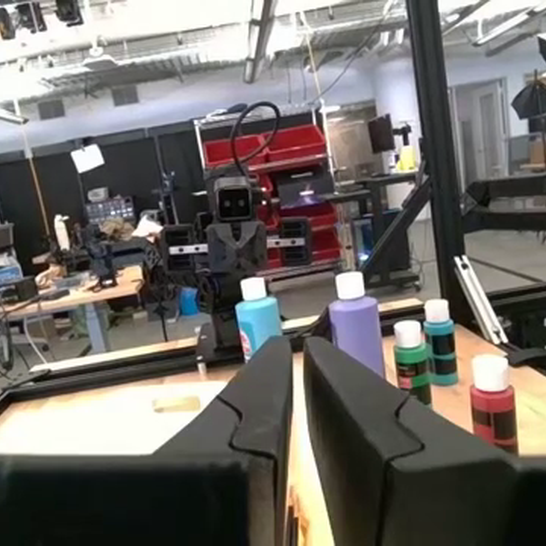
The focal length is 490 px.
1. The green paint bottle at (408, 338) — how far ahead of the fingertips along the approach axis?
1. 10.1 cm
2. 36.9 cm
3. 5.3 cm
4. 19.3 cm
2. 36.9 cm
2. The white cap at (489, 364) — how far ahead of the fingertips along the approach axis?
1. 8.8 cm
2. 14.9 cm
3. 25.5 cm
3. 25.5 cm
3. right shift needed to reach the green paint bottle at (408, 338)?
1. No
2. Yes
2. Yes
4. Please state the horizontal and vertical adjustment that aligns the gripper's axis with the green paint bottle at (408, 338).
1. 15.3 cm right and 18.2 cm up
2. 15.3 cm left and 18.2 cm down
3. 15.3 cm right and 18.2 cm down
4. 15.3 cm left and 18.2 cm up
3. 15.3 cm right and 18.2 cm down
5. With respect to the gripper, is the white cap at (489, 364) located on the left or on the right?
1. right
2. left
1. right
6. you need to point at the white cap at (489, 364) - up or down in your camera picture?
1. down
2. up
1. down
